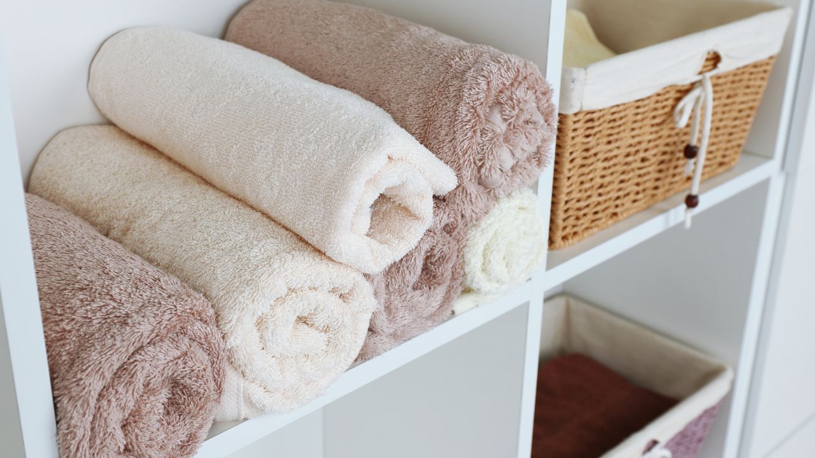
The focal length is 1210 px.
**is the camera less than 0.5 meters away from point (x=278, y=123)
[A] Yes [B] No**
B

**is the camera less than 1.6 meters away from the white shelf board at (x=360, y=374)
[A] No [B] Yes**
B

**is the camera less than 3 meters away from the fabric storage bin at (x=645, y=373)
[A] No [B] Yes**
B

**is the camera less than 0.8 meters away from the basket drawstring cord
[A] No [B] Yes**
A

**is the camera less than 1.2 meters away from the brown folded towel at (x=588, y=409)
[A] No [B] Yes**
A

